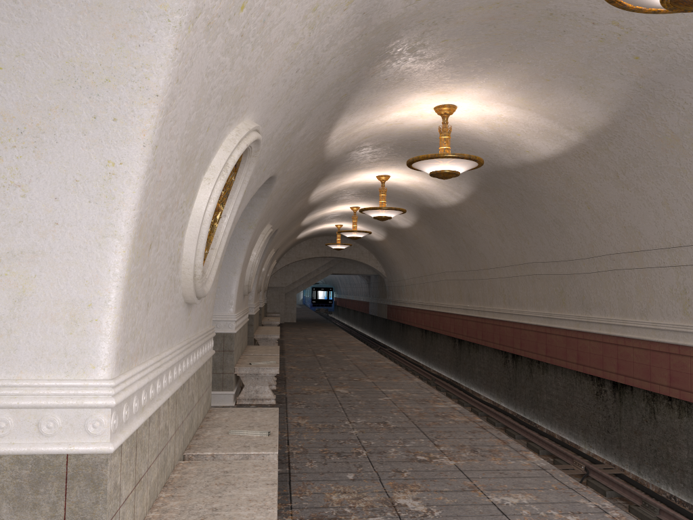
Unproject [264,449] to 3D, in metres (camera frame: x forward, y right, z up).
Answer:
(3.99, -0.55, -1.26)

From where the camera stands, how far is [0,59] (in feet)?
6.35

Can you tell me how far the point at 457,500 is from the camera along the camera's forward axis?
455 centimetres

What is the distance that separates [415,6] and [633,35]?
215 centimetres

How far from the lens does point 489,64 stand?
6423mm

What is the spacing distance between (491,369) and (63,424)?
1321 centimetres

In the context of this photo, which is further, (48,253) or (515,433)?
(515,433)

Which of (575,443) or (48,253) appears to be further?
(575,443)

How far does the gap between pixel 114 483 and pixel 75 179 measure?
3.70 feet

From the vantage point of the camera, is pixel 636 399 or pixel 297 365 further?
pixel 297 365

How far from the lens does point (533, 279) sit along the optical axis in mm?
11689

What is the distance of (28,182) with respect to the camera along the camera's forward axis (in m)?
2.11

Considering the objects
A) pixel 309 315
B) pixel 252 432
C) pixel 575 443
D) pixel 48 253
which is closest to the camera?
pixel 48 253

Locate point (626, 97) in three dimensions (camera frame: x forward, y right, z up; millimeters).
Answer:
(6291, 2933, 1706)

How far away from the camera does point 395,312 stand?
26.0 m

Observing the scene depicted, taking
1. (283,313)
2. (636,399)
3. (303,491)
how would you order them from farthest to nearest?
(283,313), (636,399), (303,491)

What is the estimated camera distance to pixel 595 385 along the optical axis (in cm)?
966

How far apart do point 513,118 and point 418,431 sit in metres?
4.22

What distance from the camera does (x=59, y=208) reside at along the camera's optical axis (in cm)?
215

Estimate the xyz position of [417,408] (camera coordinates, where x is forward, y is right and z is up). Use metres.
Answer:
(8.10, 0.96, -2.00)

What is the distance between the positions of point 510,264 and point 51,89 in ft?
37.8

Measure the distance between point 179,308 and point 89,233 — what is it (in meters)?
1.43

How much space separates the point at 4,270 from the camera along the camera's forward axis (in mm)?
2146
